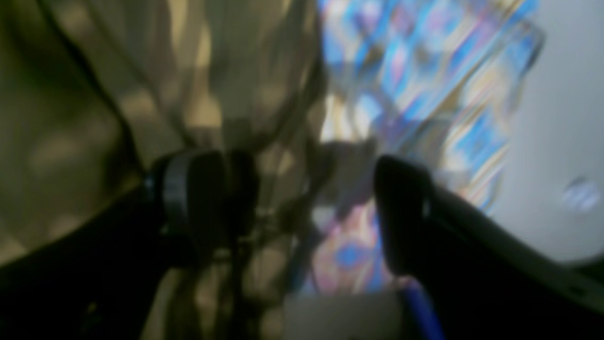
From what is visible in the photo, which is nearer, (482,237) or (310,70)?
(482,237)

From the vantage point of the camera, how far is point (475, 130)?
177mm

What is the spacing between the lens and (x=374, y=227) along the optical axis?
18.3 cm

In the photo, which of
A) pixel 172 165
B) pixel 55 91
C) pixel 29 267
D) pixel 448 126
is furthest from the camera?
pixel 448 126

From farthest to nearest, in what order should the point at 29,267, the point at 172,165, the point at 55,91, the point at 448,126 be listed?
the point at 448,126 → the point at 55,91 → the point at 172,165 → the point at 29,267

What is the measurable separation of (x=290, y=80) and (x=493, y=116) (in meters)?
0.122

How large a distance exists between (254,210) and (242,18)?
0.317ft

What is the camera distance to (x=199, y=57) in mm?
142

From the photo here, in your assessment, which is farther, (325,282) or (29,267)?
(325,282)

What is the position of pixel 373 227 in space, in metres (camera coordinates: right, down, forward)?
(0.044, 0.036, 0.183)

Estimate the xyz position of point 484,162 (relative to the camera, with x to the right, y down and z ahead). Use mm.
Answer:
(112, -4, 184)

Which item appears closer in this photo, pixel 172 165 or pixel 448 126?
pixel 172 165

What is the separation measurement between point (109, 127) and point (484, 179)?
0.209 m

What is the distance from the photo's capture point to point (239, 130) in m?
0.150

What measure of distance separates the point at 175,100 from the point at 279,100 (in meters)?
0.050

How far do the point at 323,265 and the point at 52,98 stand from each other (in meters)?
0.162

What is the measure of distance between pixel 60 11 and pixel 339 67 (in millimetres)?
129

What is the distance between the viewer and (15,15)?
122 millimetres

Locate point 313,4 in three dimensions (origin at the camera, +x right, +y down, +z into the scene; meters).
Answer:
(0.005, -0.080, 0.143)

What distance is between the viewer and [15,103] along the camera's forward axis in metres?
0.112

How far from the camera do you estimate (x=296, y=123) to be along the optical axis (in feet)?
0.509

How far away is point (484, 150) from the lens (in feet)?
0.596

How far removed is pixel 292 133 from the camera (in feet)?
0.512
